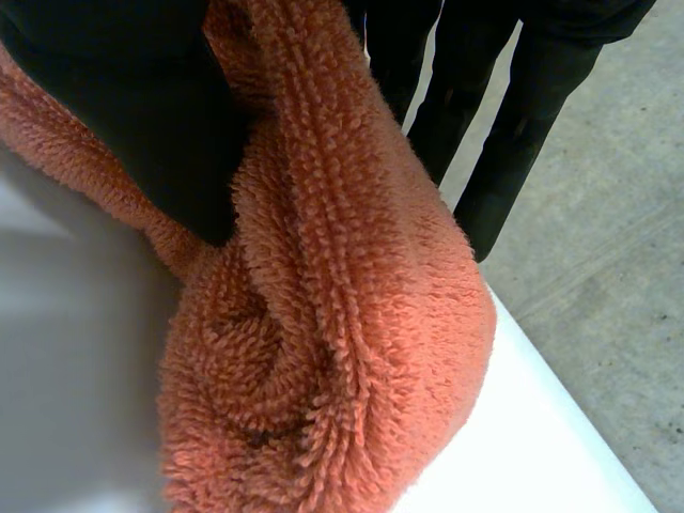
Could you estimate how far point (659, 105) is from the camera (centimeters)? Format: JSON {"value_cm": 57.3}
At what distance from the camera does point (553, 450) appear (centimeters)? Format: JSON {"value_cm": 32.4}
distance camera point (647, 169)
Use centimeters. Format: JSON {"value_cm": 56.8}
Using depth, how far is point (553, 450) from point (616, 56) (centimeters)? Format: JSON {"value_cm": 58.4}
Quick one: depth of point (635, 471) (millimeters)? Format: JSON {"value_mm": 517}
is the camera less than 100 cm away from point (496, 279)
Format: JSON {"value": true}
